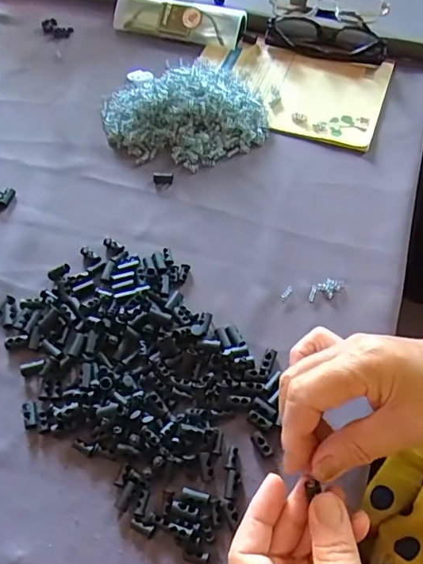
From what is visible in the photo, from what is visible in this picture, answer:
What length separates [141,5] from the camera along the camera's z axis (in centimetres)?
60.3

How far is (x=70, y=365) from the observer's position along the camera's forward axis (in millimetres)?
380

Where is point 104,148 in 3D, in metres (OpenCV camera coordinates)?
(-0.109, -0.135, 0.515)

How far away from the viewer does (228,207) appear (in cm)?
46.2

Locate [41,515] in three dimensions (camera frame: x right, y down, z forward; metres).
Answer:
(-0.113, 0.155, 0.330)

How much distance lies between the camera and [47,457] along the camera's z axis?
13.77 inches

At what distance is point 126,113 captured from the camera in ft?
1.65

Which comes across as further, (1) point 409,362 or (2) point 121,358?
(2) point 121,358

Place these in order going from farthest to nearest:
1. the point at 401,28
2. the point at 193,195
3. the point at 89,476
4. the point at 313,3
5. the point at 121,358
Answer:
1. the point at 401,28
2. the point at 313,3
3. the point at 193,195
4. the point at 121,358
5. the point at 89,476

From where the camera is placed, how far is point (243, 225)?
1.487ft

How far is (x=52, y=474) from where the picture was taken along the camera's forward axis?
0.34 m

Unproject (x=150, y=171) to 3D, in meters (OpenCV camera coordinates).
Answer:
(-0.059, -0.106, 0.486)

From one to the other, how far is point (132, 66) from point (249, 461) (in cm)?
44.9

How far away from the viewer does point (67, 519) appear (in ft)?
1.08

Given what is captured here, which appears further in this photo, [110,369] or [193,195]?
[193,195]

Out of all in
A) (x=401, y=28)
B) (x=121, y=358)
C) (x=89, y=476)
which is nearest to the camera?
(x=89, y=476)

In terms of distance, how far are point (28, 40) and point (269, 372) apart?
510 millimetres

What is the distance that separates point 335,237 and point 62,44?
411 mm

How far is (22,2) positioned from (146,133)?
1.025 feet

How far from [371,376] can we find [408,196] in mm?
252

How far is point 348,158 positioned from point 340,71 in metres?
0.13

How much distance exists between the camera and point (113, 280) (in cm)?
41.8

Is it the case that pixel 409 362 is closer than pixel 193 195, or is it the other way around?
pixel 409 362
